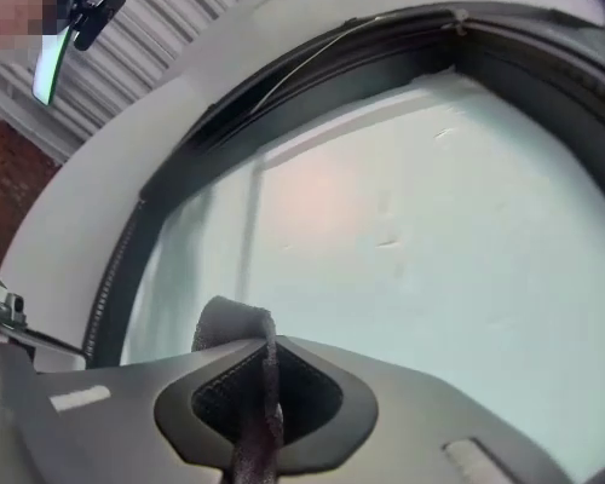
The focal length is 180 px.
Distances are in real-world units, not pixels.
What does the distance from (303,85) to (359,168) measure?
0.521 feet

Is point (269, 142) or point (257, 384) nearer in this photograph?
point (257, 384)

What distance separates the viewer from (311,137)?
275 millimetres

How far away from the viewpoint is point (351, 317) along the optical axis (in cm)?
12.8

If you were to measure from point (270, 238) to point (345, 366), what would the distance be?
0.520 feet

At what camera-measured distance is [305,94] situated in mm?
259

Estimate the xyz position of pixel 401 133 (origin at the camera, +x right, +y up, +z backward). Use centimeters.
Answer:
(12.0, 12.9, -19.3)

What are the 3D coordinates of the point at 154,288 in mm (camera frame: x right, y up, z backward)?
(-316, -100, -309)

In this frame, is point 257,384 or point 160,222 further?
point 160,222

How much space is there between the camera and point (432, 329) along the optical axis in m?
0.100

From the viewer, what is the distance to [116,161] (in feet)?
1.372

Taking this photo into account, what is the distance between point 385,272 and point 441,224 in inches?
2.33

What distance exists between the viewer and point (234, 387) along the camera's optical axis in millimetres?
65

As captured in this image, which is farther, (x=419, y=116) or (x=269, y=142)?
(x=269, y=142)

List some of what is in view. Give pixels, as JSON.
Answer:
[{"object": "cloth", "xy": [249, 453]}]

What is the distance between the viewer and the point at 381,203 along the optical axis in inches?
6.40

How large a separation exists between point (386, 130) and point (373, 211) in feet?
0.423

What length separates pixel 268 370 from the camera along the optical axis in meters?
0.091
